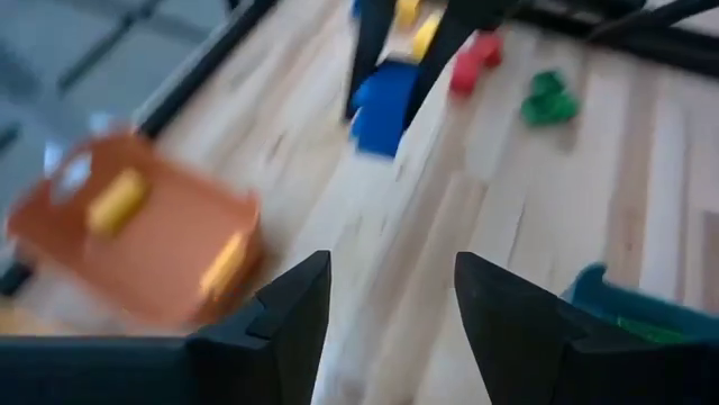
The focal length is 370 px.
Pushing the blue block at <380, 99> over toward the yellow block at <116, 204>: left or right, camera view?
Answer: left
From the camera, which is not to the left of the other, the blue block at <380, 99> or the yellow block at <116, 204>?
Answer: the blue block
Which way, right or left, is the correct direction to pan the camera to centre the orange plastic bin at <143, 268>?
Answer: left
